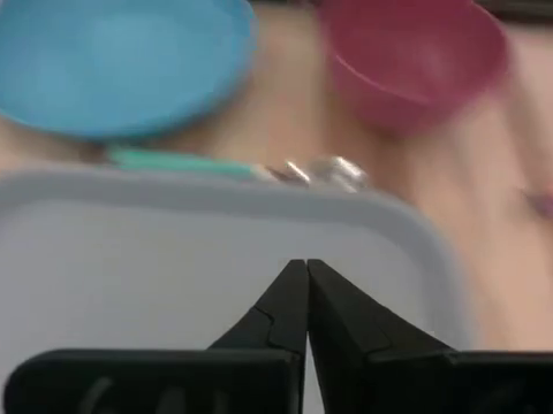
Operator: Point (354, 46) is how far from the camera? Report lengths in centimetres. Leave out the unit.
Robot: 34.6
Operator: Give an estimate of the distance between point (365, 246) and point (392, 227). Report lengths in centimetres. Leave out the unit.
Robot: 2.7
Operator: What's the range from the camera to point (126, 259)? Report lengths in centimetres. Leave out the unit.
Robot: 25.6
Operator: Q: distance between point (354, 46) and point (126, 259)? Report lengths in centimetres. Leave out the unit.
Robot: 27.1
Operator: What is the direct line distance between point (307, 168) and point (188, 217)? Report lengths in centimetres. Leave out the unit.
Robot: 10.5
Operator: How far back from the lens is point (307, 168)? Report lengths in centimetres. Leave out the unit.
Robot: 31.1
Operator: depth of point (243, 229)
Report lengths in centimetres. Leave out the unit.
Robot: 27.5
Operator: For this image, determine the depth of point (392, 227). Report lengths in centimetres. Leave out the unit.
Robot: 28.3
